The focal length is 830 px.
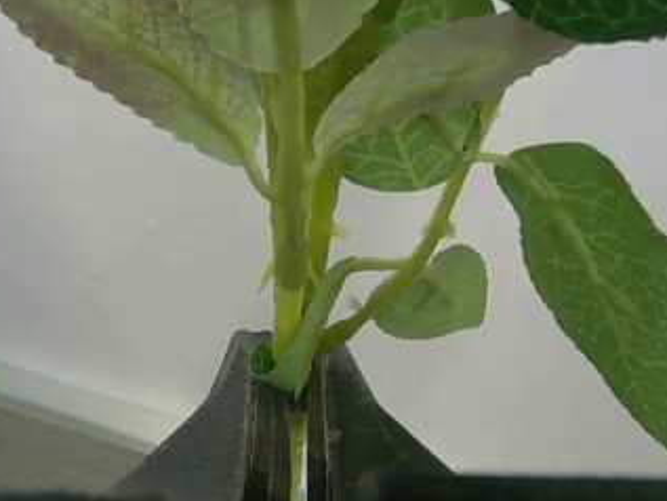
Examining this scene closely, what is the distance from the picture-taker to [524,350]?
41.6 centimetres

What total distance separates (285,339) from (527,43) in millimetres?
54

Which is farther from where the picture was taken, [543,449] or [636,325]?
[543,449]

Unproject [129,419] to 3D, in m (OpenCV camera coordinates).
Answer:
(-0.135, 0.112, 0.542)

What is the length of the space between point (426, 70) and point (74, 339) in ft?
1.515

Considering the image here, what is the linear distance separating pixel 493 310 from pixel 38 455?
0.302 metres

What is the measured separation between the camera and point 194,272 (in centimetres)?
44.4

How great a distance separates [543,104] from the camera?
31.7 centimetres

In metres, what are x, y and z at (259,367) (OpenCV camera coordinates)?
(-0.011, 0.018, 0.124)

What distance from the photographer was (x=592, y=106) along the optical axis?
1.022ft

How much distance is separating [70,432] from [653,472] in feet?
1.159

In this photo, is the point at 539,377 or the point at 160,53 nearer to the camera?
the point at 160,53

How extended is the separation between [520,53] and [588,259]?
31 mm

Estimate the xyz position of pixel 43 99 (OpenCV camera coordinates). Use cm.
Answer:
(-13.7, -7.1, 38.6)

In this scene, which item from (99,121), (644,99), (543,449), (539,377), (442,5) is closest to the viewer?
(442,5)

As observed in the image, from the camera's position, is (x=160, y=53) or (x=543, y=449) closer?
(x=160, y=53)

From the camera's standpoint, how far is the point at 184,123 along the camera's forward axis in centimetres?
10.6

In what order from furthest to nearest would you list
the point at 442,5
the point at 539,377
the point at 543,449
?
the point at 543,449, the point at 539,377, the point at 442,5

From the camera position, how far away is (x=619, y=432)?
0.440m

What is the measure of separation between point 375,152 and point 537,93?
0.205 m

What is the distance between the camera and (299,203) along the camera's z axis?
110 millimetres

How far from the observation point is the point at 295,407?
0.385ft

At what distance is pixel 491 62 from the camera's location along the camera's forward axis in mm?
104
